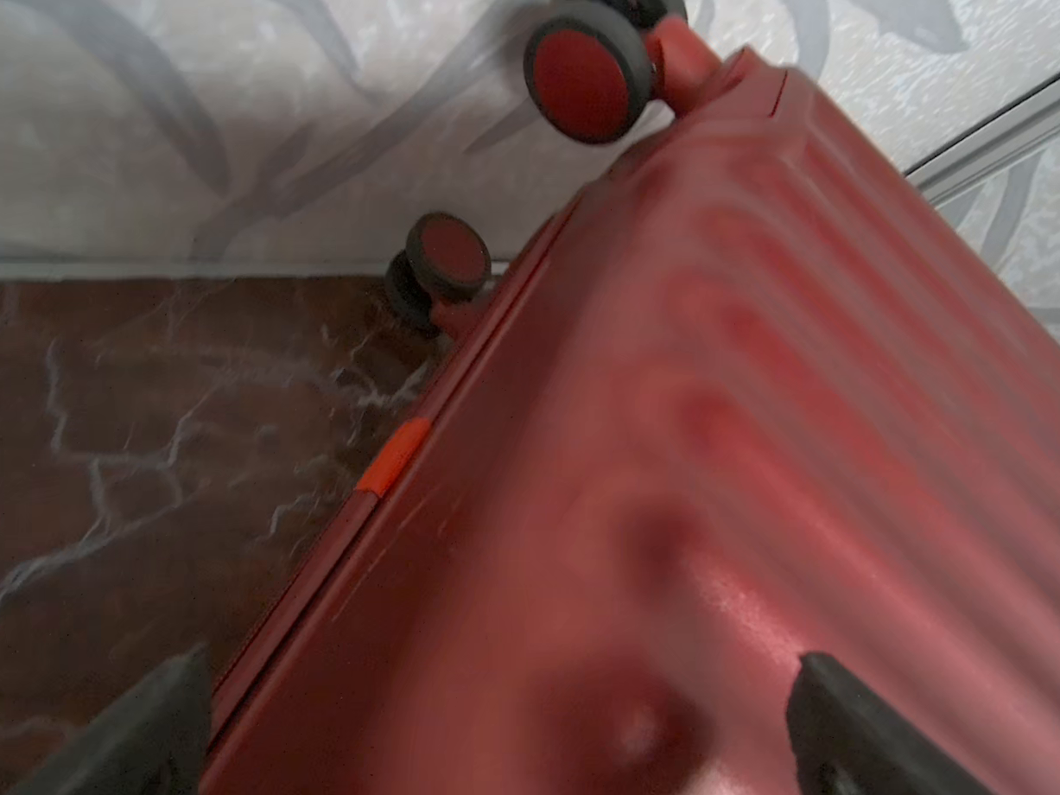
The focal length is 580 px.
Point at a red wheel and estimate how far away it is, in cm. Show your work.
Location: (585, 51)
Opposite edges: (538, 27), (639, 114)
Apparent span = √((639 − 538)² + (114 − 27)²) = 133 px
True span ≈ 5.4 cm
Depth = focal length × true span / apparent span = 580 × 5.4 / 133 = 23.5 cm
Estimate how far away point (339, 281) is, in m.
0.370
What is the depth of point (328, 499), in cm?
31.6
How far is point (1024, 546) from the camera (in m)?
0.175
